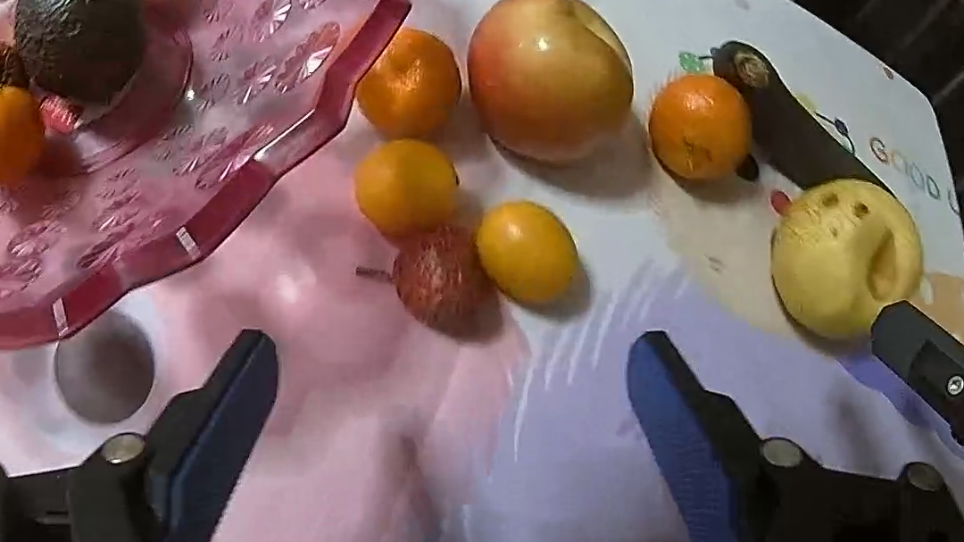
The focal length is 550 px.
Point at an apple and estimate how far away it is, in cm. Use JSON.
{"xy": [550, 71], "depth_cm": 17.6}
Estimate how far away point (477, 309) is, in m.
0.19
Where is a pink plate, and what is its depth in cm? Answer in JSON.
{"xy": [282, 3], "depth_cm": 20.3}
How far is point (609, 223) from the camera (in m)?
0.21
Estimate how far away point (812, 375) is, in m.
0.19
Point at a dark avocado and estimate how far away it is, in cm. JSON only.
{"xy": [79, 31], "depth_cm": 15.9}
